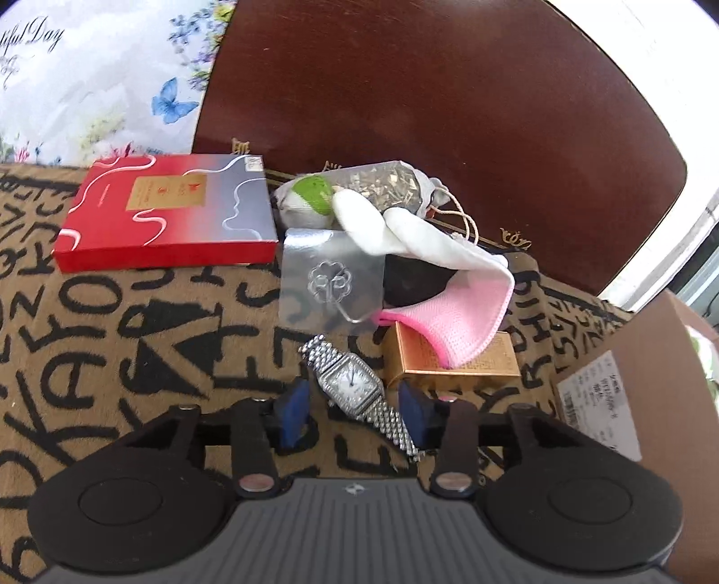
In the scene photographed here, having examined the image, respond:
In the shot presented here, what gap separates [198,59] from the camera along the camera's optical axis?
0.167 m

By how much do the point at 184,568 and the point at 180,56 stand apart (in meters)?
0.267

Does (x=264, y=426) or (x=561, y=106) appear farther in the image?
(x=561, y=106)

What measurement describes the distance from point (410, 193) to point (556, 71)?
6.61 inches

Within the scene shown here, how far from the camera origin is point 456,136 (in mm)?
231

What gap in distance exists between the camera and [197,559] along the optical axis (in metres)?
0.037

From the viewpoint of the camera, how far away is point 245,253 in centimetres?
18.3

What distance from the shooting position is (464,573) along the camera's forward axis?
3.7 cm

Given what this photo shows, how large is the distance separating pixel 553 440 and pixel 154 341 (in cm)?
17.2

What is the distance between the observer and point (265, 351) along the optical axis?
0.546 feet

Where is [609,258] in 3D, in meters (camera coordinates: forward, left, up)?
(0.326, -0.318, 0.057)

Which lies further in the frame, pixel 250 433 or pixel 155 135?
pixel 155 135

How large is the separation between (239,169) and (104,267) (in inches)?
4.51

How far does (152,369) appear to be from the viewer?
0.138 m

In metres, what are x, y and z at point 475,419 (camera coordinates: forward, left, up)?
(0.087, -0.034, -0.033)

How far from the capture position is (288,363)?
16.7 centimetres

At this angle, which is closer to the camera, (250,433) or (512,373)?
(250,433)

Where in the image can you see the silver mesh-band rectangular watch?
(353, 386)
